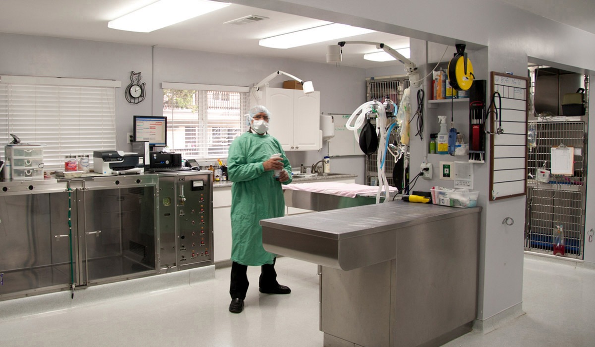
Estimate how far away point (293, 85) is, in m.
6.191
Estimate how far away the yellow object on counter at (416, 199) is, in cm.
360.0
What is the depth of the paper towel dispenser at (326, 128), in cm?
663.7
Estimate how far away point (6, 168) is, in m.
4.023
